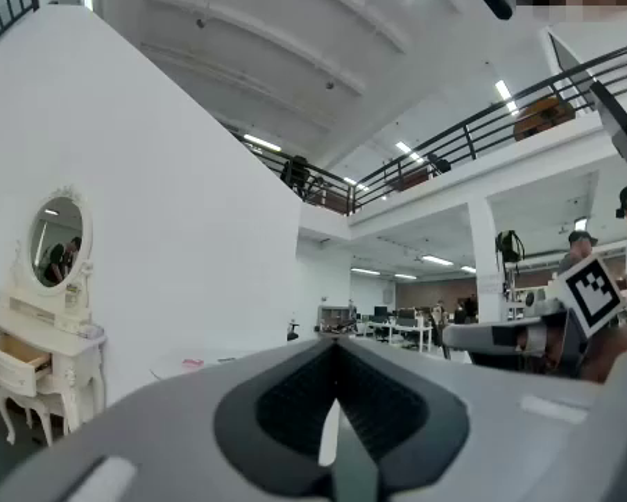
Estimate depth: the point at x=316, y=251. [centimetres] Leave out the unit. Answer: 464.1
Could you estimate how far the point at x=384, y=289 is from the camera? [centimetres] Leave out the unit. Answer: 634.7
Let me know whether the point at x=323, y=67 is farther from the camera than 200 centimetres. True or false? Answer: True.
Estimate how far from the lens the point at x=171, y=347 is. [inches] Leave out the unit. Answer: 46.0
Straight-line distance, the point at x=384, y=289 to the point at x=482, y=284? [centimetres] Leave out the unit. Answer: 471.3
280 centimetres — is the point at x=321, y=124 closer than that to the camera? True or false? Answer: False.
